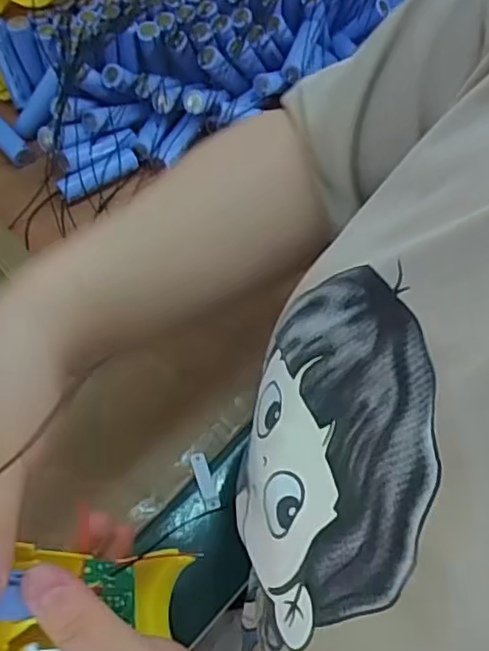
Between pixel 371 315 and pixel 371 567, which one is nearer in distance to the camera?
pixel 371 567

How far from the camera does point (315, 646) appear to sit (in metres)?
0.198

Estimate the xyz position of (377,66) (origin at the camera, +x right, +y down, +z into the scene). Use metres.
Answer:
(0.062, -0.120, 0.298)

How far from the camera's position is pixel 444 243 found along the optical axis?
0.204 metres

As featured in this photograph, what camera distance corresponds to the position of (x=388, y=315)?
22.1 centimetres

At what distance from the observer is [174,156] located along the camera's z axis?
50.9 centimetres

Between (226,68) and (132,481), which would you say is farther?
(226,68)

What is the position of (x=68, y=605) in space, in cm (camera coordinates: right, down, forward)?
(-6.4, 10.1, 22.4)

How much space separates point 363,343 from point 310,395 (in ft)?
0.114

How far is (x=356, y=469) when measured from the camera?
22.0 cm

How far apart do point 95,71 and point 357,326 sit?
0.362m

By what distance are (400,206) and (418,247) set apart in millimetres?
33

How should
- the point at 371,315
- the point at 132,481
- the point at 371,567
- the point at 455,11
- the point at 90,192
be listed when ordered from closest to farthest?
the point at 371,567
the point at 371,315
the point at 455,11
the point at 132,481
the point at 90,192

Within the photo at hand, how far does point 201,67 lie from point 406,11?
10.46 inches

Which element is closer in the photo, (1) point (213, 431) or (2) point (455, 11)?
(2) point (455, 11)

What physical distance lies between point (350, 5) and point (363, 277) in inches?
16.84

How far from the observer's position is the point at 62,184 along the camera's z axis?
481 mm

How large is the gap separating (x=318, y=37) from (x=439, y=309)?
1.442 feet

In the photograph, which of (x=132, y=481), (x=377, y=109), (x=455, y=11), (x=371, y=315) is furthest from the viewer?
(x=132, y=481)

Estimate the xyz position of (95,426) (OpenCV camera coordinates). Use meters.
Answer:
(-0.098, 0.067, 0.414)

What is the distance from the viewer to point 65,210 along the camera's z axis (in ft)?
1.574

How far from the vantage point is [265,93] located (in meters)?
0.532

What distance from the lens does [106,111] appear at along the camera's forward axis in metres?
0.491
